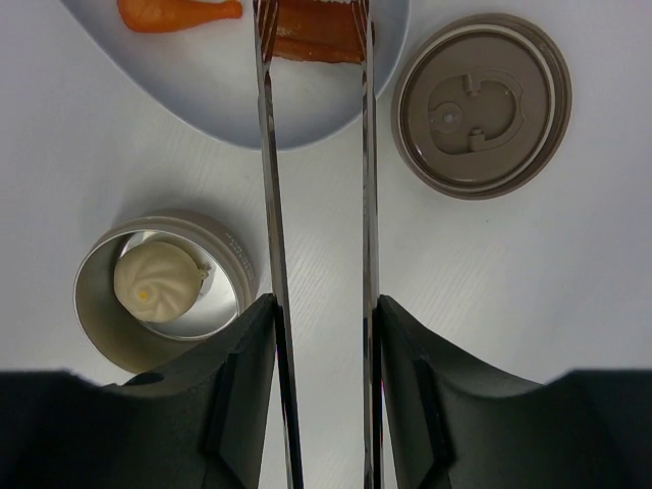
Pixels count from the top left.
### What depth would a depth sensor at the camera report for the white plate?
0.256m

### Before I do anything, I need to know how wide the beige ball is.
0.058m

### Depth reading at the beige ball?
0.268m

